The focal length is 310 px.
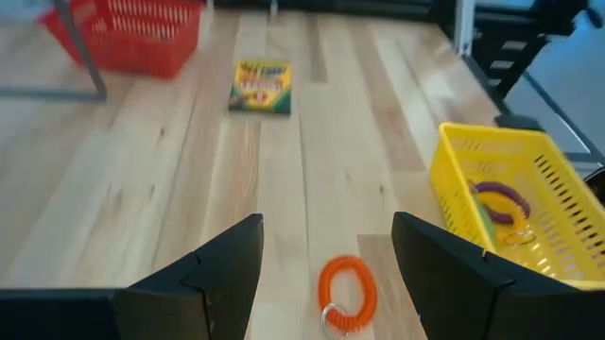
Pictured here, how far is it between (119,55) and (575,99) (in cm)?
273.5

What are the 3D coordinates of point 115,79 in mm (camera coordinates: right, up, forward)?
(-230, 114, 370)

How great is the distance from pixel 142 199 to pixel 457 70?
47.1cm

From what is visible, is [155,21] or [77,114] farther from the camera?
[155,21]

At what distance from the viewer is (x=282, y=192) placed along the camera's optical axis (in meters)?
0.288

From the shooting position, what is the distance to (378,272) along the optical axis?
247 millimetres

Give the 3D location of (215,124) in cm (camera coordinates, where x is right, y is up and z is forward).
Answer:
(-9.9, 5.4, 33.8)

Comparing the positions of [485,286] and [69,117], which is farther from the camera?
[69,117]

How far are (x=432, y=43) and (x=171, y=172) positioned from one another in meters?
0.474

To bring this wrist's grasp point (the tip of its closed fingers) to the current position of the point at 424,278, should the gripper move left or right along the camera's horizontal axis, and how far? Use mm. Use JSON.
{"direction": "right", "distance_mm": 23}

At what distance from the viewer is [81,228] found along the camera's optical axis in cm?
24.4

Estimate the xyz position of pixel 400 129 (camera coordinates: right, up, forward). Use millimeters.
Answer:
(115, 52, 366)

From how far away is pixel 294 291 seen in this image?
0.230 m

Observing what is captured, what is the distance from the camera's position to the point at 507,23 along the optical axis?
1.894 feet

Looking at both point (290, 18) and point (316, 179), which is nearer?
point (316, 179)

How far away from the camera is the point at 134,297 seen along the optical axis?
37 mm

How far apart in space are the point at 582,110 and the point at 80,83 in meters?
2.709

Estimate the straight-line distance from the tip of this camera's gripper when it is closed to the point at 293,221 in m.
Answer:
0.162

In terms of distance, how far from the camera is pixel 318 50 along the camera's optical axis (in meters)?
0.466

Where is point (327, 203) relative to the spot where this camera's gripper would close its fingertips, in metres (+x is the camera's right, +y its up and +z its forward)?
(0.011, -0.009, 0.176)

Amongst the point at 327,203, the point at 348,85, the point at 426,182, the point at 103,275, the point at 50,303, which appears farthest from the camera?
the point at 348,85

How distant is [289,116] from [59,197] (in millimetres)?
235

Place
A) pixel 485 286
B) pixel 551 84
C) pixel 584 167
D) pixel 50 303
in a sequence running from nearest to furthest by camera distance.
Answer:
pixel 50 303 → pixel 485 286 → pixel 584 167 → pixel 551 84

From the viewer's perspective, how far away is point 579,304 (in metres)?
0.043

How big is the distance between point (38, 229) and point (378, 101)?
37.3cm

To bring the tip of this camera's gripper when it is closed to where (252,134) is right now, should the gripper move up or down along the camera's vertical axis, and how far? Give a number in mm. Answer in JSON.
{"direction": "up", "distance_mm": 61}

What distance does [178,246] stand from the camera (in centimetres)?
24.4
